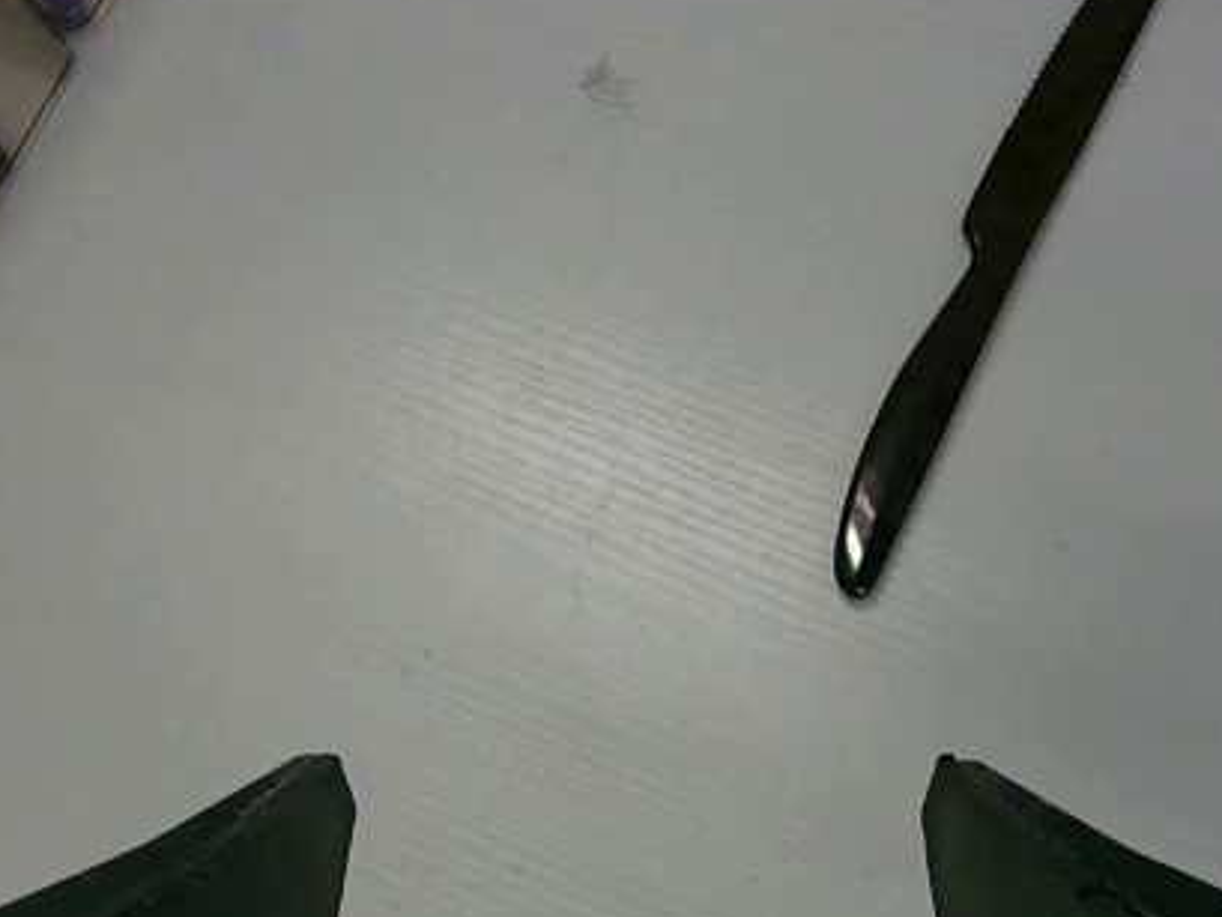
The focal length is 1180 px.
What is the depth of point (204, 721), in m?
0.318
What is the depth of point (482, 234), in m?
0.333
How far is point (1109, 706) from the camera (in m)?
0.270
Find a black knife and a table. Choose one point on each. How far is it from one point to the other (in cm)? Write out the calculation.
Black knife: pixel (969, 327), depth ≈ 29.3 cm
Table: pixel (584, 506), depth ≈ 30.8 cm
Offset across the image ≈ 10.6 cm
Depth offset = 30.8 - 29.3 = 1.5 cm
Distance = √(offset across the image² + depth offset²) = √(10.6² + 1.5²) = 10.7 cm
